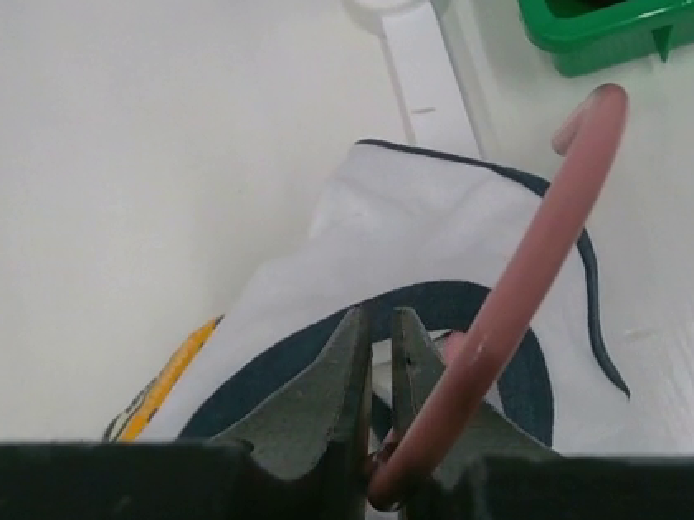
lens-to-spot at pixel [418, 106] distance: 329 millimetres
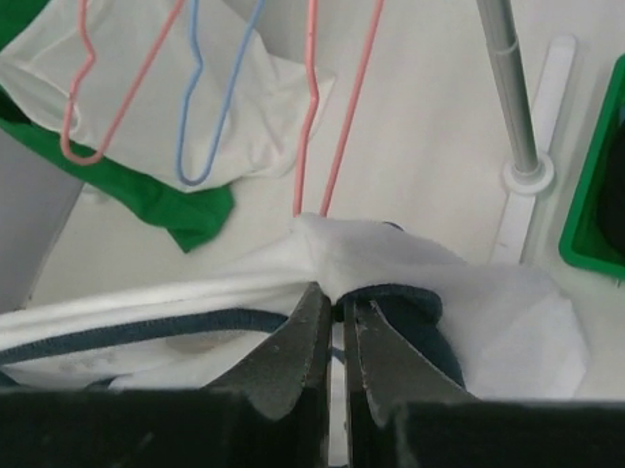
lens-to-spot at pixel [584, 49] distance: 619 millimetres
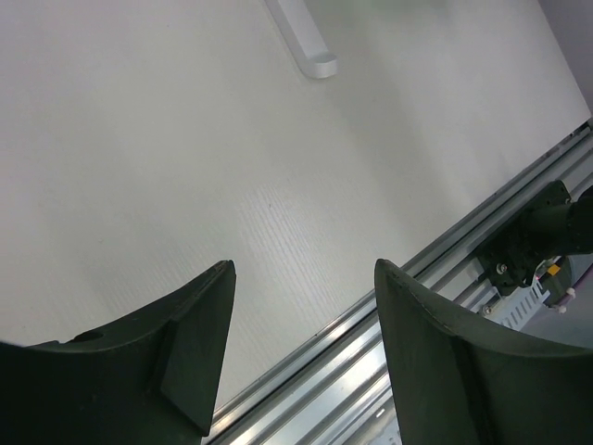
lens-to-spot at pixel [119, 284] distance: 282 millimetres
